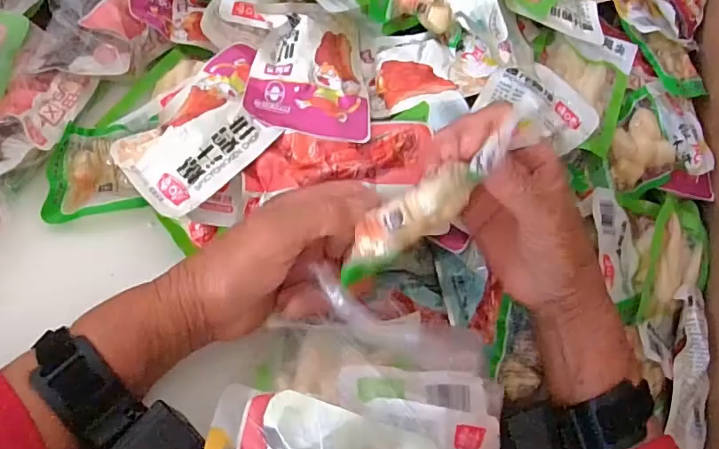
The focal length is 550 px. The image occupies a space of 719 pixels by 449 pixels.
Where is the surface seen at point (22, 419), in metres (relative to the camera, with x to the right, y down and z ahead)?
(-0.154, 0.087, 0.204)

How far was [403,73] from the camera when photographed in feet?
1.23

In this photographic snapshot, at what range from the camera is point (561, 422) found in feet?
0.95

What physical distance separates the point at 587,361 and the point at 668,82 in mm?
256

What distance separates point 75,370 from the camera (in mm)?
228

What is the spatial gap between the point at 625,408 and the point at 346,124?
0.24 meters

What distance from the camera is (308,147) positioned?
1.137 feet

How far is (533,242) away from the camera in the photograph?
0.28 m

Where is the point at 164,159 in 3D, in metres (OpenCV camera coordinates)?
(-0.120, -0.043, 0.325)

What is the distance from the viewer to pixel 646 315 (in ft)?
1.18

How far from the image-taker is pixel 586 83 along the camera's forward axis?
1.263 feet

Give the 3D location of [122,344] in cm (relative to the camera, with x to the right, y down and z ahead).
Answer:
(-11.5, 5.7, 24.3)

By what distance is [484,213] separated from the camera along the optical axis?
0.33 metres

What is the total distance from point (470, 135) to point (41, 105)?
0.922 ft

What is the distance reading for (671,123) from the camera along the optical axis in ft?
1.27
